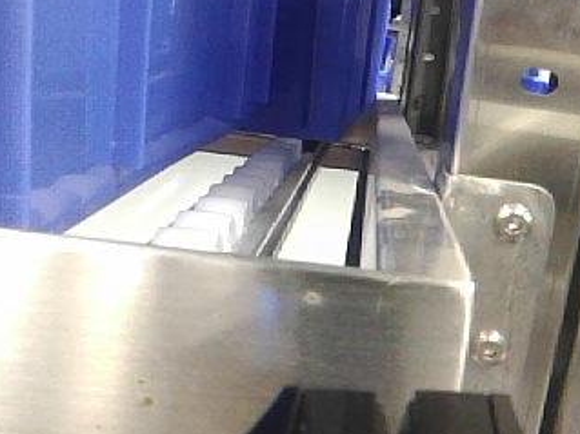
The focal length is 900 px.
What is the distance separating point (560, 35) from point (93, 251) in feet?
0.562

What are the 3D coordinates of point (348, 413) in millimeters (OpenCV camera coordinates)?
(7, 23, 106)

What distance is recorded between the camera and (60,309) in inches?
7.61

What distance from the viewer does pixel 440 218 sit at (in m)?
0.246

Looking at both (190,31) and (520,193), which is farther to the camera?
(190,31)

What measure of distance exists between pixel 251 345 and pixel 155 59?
0.651 feet

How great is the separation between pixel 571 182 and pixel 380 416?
0.718ft

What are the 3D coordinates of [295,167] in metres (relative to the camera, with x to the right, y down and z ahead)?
(0.003, -0.030, 0.544)

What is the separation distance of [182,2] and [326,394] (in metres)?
0.315

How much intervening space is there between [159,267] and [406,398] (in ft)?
0.196

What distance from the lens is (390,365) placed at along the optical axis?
0.625ft

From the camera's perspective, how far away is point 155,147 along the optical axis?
394 mm

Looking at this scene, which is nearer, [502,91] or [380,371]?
[380,371]

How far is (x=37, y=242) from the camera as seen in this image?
0.192 m

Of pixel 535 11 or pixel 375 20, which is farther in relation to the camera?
pixel 375 20

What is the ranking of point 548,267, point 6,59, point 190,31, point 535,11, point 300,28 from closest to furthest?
point 6,59 → point 535,11 → point 548,267 → point 190,31 → point 300,28

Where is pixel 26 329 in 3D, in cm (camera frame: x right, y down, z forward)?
(-5.5, 2.4, 19.5)

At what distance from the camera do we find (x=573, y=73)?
0.948ft

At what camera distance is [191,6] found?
41.8 centimetres

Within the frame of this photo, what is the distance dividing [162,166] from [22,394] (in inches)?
8.81

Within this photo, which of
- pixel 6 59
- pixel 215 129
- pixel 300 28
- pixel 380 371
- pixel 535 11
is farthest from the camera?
pixel 300 28

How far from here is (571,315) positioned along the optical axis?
1.075 feet

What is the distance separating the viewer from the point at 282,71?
0.724 m
